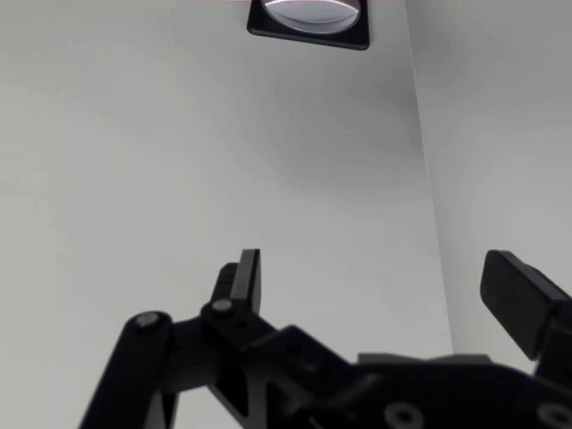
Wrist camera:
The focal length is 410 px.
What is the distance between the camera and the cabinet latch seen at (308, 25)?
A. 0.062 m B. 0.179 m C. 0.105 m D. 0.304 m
D.
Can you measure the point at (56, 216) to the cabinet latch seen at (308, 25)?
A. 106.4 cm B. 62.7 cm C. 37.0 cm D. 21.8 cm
D.
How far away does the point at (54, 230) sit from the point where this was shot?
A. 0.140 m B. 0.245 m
B.
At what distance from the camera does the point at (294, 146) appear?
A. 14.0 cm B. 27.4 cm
B.
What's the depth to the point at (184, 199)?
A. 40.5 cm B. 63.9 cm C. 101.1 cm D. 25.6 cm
D.
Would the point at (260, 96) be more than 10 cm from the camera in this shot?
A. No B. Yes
B.
